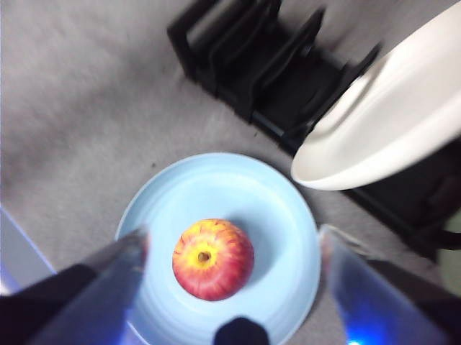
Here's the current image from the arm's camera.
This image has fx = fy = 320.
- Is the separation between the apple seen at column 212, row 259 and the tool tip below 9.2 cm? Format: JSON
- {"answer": false}
